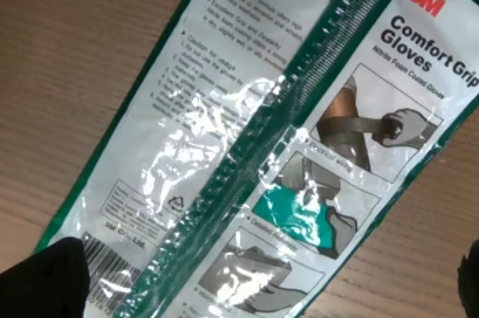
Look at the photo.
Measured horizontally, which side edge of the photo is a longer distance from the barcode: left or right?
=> right
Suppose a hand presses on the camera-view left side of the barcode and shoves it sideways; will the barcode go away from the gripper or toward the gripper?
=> toward the gripper
